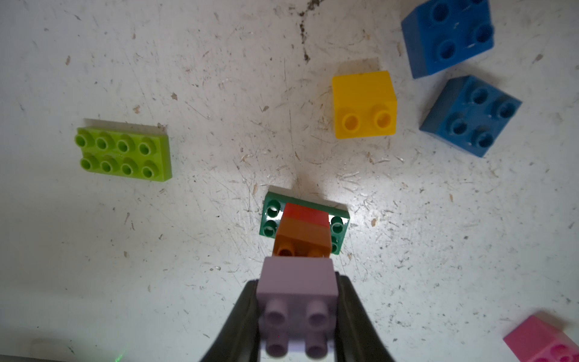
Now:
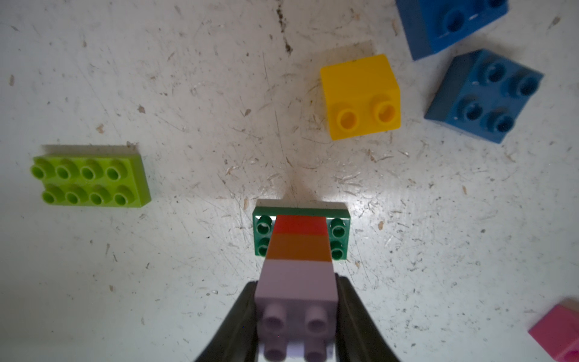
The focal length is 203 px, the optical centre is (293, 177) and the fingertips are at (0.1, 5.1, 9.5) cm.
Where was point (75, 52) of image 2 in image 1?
[125, 42]
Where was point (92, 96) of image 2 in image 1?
[134, 80]
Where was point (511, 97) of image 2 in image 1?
[492, 118]
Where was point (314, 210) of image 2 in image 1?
[316, 204]
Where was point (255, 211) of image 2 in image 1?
[266, 195]
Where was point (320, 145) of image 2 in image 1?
[326, 144]
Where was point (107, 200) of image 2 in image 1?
[136, 172]
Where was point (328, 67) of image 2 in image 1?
[338, 77]
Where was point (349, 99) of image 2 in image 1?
[353, 105]
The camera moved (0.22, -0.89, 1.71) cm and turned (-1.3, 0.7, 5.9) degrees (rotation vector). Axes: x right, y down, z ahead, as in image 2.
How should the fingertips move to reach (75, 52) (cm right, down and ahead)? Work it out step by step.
In image 1: (125, 42)
Lens distortion: small
Corrected for the turn = (125, 42) rotated by (1.3, -0.7, -5.9) degrees = (105, 52)
Disparity in x = 105 − 75 = 30 px
Pixels from centre = 105 − 293 = -188 px
Depth = (focal length × move right − pixels from centre × move ahead) ÷ disparity = (203 × 0.22 − (-188) × 1.71) ÷ 30 = (44.66 − (-321.48)) ÷ 30 = 366.14 ÷ 30 = 12.2 cm
Right of the camera ≈ -13.2 cm
Down from the camera ≈ -7.0 cm
From the fingertips = (right, down, depth) − fingertips = (-13.2, -7.0, 12.2) − (0.1, 5.1, 9.5) = (-13.3, -12.1, 2.7) cm
Would the fingertips close on that exact spot? no
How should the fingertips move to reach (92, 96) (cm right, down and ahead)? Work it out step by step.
In image 1: (134, 80)
Lens distortion: small
Corrected for the turn = (134, 80) rotated by (1.3, -0.7, -5.9) degrees = (119, 91)
Disparity in x = 119 − 92 = 27 px
Pixels from centre = 119 − 293 = -174 px
Depth = (focal length × move right − pixels from centre × move ahead) ÷ disparity = (203 × 0.22 − (-174) × 1.71) ÷ 27 = (44.66 − (-297.54)) ÷ 27 = 342.2 ÷ 27 = 12.7 cm
Right of the camera ≈ -12.7 cm
Down from the camera ≈ -4.7 cm
From the fingertips = (right, down, depth) − fingertips = (-12.7, -4.7, 12.7) − (0.1, 5.1, 9.5) = (-12.8, -9.8, 3.2) cm
Would the fingertips close on that exact spot? no
